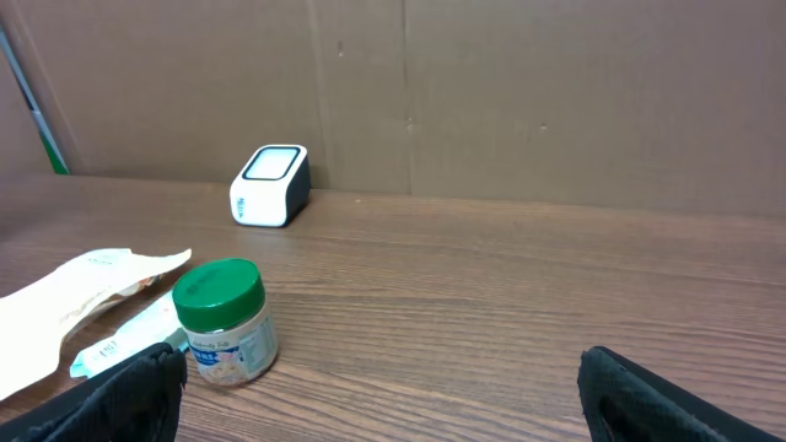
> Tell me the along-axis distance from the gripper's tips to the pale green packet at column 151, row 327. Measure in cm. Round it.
Approximately 21 cm.
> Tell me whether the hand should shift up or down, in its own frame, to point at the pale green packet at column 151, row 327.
Shift down.
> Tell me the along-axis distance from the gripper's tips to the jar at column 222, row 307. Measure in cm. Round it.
Approximately 16 cm.
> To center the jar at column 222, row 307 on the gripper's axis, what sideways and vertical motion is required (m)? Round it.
Move the gripper 0.12 m left and 0.11 m down.
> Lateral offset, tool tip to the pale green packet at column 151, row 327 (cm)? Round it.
Estimate: 22 cm left.
